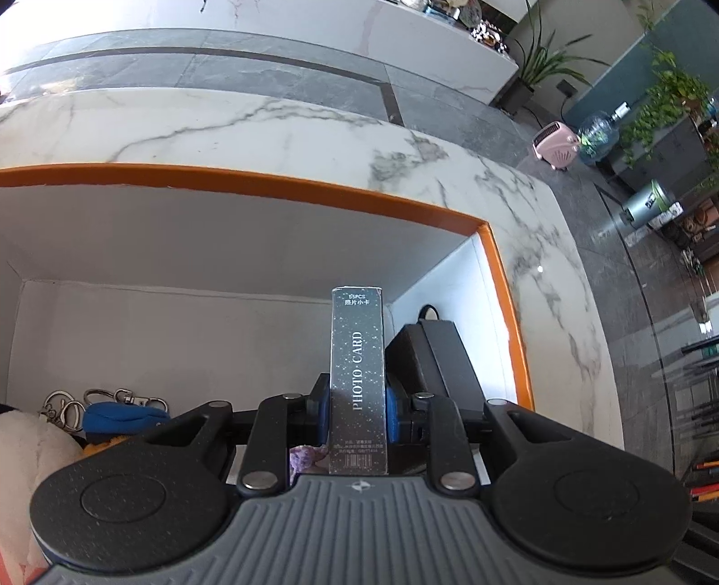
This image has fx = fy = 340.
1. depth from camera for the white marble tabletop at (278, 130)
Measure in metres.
0.303 meters
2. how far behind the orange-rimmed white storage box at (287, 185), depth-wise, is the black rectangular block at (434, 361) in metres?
0.033 meters
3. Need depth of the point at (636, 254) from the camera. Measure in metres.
1.731 meters
